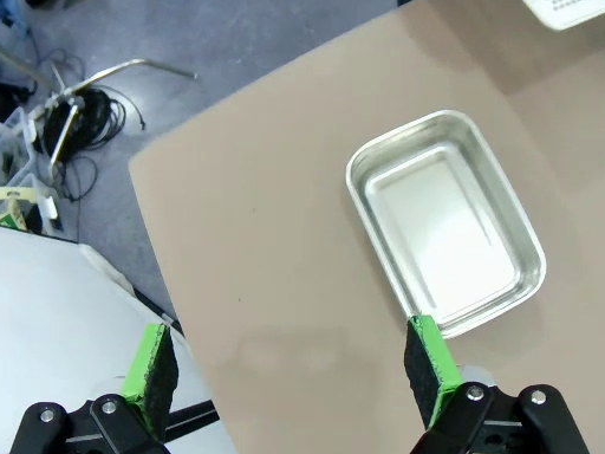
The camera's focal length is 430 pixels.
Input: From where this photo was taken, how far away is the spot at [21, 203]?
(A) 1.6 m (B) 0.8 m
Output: A
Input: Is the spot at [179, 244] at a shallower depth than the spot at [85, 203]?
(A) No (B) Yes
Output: B
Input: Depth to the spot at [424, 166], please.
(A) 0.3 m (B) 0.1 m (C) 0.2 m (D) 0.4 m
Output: D
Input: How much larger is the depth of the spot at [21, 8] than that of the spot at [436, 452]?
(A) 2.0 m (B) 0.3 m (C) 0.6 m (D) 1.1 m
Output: A
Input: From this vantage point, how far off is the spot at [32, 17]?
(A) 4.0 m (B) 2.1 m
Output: B
